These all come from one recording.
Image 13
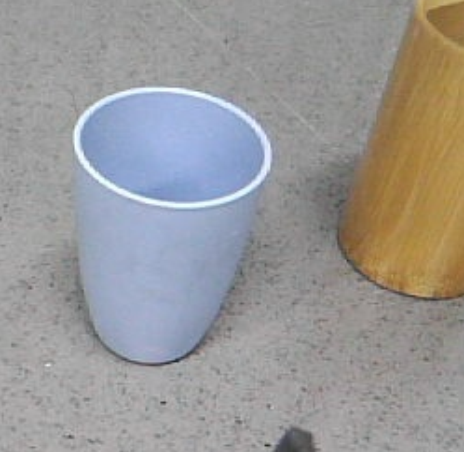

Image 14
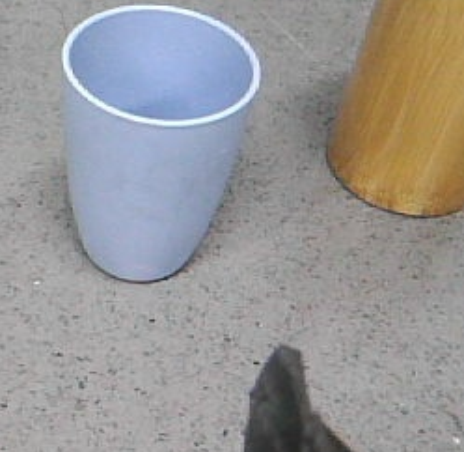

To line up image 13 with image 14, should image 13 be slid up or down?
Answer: Up.
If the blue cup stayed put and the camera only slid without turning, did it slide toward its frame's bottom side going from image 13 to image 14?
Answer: Yes.
